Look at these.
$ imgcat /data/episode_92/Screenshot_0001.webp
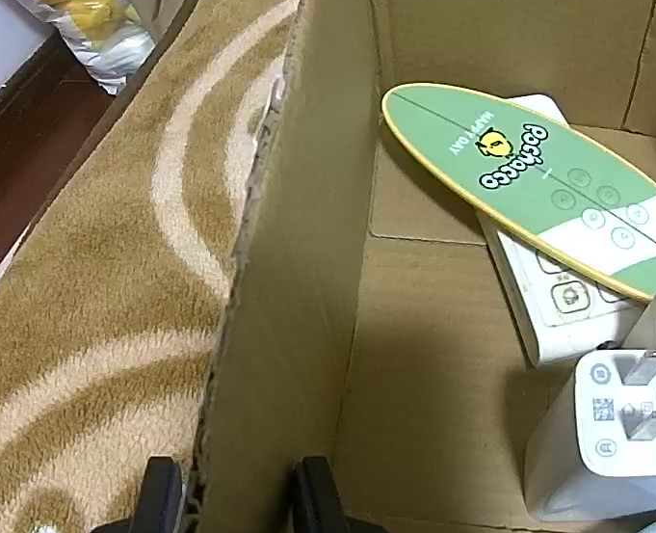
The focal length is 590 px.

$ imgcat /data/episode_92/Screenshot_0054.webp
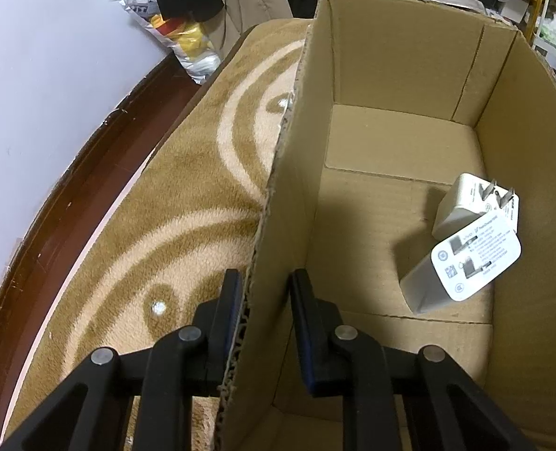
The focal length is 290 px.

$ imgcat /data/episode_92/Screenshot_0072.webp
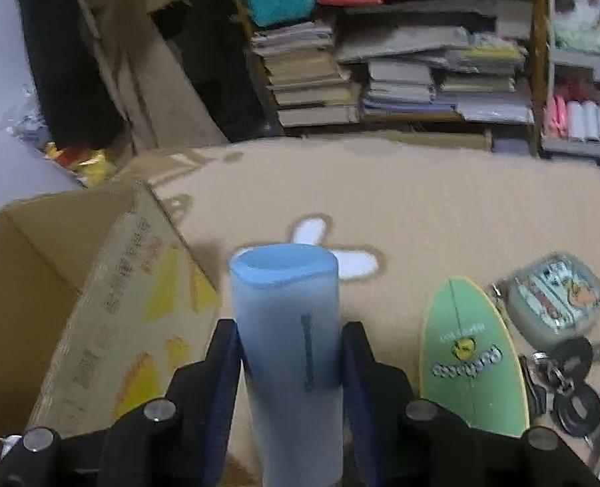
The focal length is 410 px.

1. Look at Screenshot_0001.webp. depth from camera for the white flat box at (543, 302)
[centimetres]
approximately 17.7 cm
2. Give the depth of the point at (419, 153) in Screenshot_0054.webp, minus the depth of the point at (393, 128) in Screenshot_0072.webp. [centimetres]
-79.7 cm
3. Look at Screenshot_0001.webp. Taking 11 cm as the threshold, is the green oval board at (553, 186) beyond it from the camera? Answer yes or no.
yes
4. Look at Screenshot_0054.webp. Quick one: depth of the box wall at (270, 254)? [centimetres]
approximately 9.0 cm
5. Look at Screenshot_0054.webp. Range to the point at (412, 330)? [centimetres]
approximately 15.4 cm
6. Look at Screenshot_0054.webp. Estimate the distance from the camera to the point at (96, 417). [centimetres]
approximately 4.4 cm
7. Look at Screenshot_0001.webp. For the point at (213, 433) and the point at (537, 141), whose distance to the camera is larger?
the point at (537, 141)
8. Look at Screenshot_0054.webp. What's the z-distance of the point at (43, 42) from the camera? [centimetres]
approximately 48.0 cm
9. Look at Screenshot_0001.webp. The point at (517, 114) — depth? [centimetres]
approximately 21.1 cm
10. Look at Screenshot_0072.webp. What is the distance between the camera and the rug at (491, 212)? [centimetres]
approximately 28.0 cm
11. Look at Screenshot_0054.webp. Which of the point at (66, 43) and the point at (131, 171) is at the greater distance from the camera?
the point at (131, 171)
